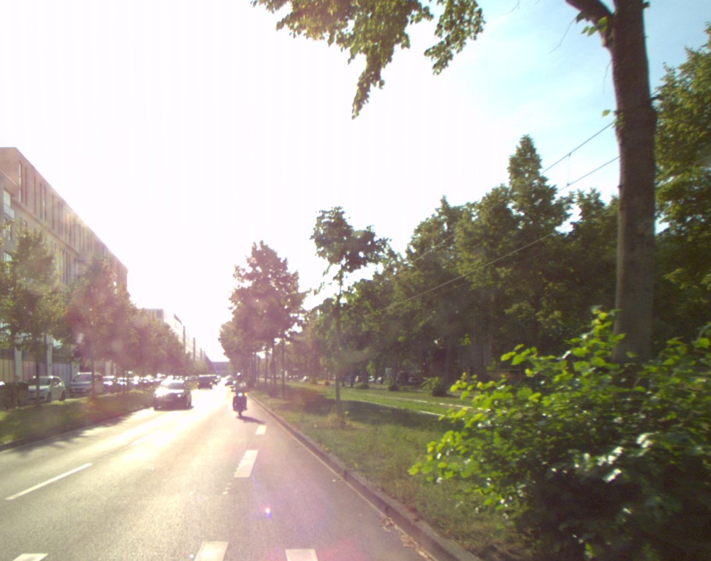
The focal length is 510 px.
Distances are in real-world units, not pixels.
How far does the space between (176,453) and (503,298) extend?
21.0 m

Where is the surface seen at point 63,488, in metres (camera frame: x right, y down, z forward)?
(-4.56, 3.19, 6.86)

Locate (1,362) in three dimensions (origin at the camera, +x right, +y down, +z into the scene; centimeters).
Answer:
(-3329, 703, 4171)

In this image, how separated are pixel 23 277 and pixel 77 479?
16569mm

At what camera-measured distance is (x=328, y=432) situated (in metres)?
12.8

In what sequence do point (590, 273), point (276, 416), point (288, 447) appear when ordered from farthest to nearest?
point (590, 273)
point (276, 416)
point (288, 447)

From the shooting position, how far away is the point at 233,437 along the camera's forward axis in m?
13.4

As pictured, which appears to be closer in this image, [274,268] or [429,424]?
[429,424]

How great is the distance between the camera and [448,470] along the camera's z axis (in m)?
8.06

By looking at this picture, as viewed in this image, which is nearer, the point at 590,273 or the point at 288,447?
the point at 288,447

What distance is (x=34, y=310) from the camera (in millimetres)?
20055

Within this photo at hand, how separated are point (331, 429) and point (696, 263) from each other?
12.5m

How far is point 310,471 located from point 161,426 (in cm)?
956

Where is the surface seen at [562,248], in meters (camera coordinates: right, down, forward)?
(8.97, -1.17, 27.68)

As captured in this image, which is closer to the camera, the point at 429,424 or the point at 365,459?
the point at 365,459

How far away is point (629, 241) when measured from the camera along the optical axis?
465 cm

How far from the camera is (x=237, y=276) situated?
33.2 metres

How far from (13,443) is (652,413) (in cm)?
1278

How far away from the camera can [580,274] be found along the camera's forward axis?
86.3 feet

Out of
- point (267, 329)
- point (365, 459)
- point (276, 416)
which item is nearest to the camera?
point (365, 459)

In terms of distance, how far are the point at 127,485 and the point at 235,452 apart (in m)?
3.73

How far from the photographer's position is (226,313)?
33.2m

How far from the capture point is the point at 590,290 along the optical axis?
81.1 ft
